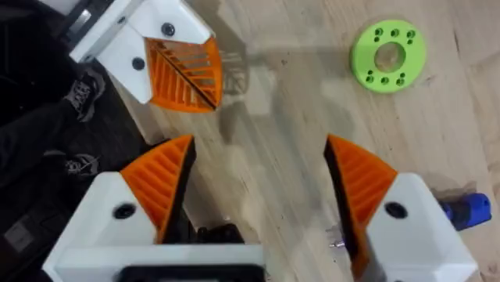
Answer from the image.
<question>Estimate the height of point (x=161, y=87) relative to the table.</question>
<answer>16.8 cm</answer>
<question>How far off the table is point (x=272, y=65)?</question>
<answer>0.0 cm</answer>
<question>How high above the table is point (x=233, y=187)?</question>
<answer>0.0 cm</answer>
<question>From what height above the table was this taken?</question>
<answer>39.8 cm</answer>
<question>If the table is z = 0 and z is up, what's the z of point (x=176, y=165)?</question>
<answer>28.9 cm</answer>
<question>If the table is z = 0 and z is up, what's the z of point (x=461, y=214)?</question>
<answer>3.7 cm</answer>
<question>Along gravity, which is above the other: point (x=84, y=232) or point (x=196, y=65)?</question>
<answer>point (x=84, y=232)</answer>
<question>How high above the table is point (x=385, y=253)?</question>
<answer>32.8 cm</answer>
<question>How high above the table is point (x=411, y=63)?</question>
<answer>1.9 cm</answer>
